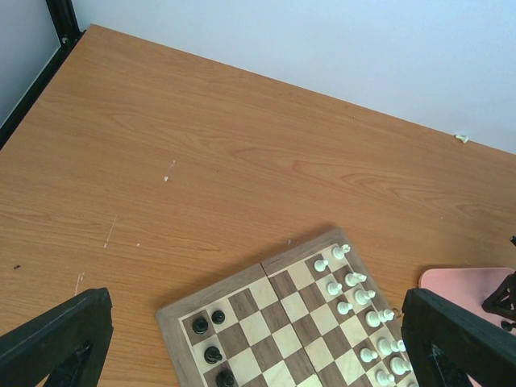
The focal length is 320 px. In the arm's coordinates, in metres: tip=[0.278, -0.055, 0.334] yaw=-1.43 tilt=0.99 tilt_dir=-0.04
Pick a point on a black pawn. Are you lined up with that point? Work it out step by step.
Black pawn: at (224, 375)
Going straight down, the gripper lands at: (186, 359)
Error right in the picture ≈ 0.041 m
Error up in the picture ≈ -0.016 m
Picture right, in the arm's axes = (cos(yaw), sin(yaw)) = (cos(-1.43), sin(-1.43)) = (0.140, -0.990)
Picture up, in the arm's axes = (-sin(yaw), cos(yaw)) = (0.990, 0.140)
Move = error right × picture right + error up × picture up = 0.041 × (0.140, -0.990) + (-0.016) × (0.990, 0.140) = (-0.010, -0.043) m
Goal = tip + move = (0.278, -0.055) + (-0.010, -0.043) = (0.268, -0.098) m
Length of the move = √((-0.010)² + (-0.043)²) = 0.044 m
Lined up (within 0.02 m)? 0.044 ≥ 0.02, so no
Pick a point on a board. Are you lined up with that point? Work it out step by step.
Board: at (284, 336)
Going straight down, the gripper lands at: (186, 359)
Error right in the picture ≈ 0.114 m
Error up in the picture ≈ 0.025 m
Picture right, in the arm's axes = (cos(yaw), sin(yaw)) = (cos(-1.43), sin(-1.43)) = (0.140, -0.990)
Picture up, in the arm's axes = (-sin(yaw), cos(yaw)) = (0.990, 0.140)
Move = error right × picture right + error up × picture up = 0.114 × (0.140, -0.990) + 0.025 × (0.990, 0.140) = (0.041, -0.109) m
Goal = tip + move = (0.278, -0.055) + (0.041, -0.109) = (0.319, -0.164) m
Length of the move = √(0.041² + (-0.109)²) = 0.116 m
Lined up (within 0.02 m)? 0.116 ≥ 0.02, so no
